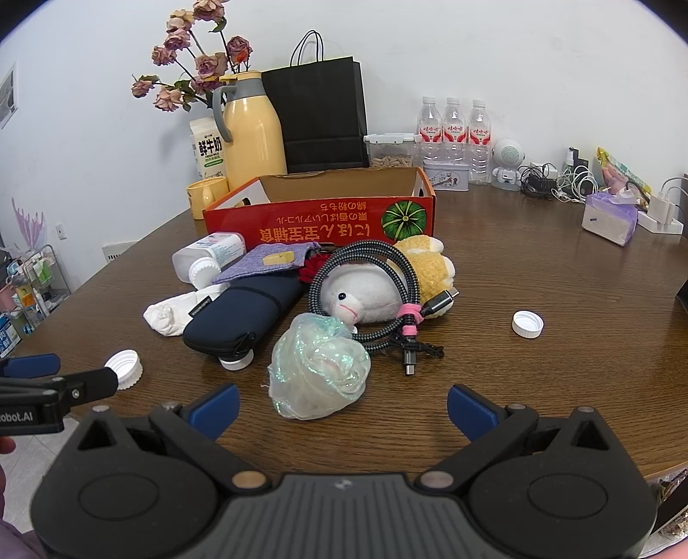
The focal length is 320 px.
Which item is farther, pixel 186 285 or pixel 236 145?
pixel 236 145

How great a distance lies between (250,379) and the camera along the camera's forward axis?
0.246 m

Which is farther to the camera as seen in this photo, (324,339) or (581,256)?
(581,256)

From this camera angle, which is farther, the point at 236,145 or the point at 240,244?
the point at 236,145

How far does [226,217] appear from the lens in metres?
0.426

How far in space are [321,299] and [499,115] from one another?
29.84 inches

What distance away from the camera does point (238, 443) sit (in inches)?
7.68

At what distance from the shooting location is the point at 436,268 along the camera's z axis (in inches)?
10.38

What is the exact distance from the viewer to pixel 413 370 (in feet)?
0.761

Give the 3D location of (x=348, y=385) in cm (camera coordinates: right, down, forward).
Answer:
(0.2, 4.5, 18.9)

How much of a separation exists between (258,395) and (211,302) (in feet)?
0.348

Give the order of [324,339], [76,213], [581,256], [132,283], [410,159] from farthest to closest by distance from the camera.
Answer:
[76,213]
[410,159]
[132,283]
[581,256]
[324,339]

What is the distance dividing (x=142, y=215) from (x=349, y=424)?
4.080 feet

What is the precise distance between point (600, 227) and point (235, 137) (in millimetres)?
745

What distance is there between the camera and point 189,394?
0.234m

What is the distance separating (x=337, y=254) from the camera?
26.8 centimetres

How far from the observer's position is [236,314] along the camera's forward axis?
0.261 m

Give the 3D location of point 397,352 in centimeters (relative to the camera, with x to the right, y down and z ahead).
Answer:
(4.3, 3.4, 25.8)

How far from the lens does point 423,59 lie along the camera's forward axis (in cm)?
60.8

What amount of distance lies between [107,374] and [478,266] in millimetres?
390

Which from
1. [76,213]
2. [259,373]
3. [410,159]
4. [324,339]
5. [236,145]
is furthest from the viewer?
[76,213]

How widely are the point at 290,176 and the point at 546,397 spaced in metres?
0.584

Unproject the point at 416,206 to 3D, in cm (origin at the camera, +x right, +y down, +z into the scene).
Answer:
(9.2, -13.2, 38.6)
